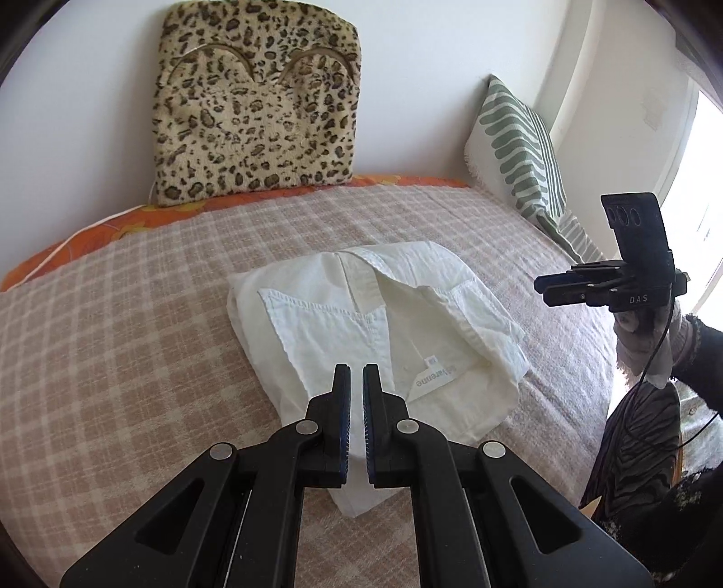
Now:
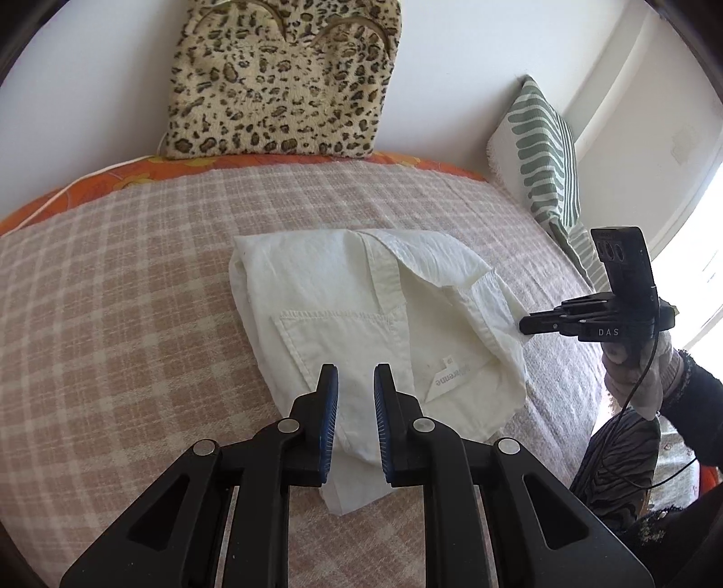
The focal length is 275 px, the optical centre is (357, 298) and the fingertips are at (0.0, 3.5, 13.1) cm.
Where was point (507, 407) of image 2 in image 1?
[499, 407]
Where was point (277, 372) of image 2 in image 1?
[279, 389]
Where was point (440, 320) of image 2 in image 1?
[424, 324]
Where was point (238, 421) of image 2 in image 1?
[249, 438]
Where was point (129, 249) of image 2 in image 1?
[133, 293]
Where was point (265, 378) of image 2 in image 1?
[270, 397]
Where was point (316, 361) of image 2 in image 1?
[313, 374]
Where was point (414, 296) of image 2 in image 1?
[402, 306]
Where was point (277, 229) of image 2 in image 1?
[269, 261]
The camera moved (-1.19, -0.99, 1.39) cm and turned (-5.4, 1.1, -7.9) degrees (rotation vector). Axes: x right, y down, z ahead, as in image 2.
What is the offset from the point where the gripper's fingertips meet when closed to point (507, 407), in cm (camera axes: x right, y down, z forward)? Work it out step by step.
In image 1: (499, 407)
Lens distortion: too large to triangulate
Depth by eye ≈ 17.8 cm
Right of the camera ≈ 11.7 cm
Down from the camera ≈ 8.5 cm
From the fingertips = (right, down, depth) - fingertips = (11.7, 8.5, 17.8) - (0.0, 3.5, 13.1) = (11.7, 5.0, 4.7) cm
Between the fingers? no
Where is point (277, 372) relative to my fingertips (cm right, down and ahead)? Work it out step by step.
In image 1: (279, 389)
Lens distortion: too large to triangulate
Depth by eye ≈ 14.5 cm
Right of the camera ≈ -4.5 cm
Down from the camera ≈ 4.1 cm
From the fingertips = (right, down, depth) - fingertips = (-4.5, 4.1, 14.5) - (0.0, 3.5, 13.1) = (-4.5, 0.6, 1.4) cm
Between the fingers? maybe
